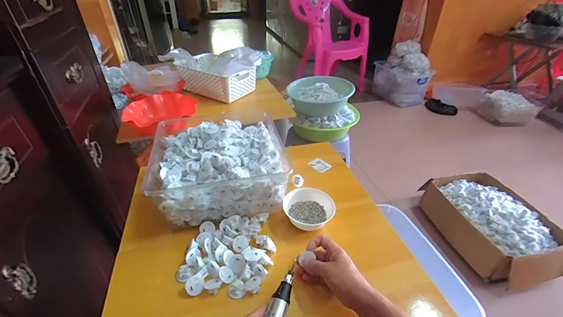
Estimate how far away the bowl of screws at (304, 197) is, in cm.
65.3
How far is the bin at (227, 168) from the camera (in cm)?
71.9
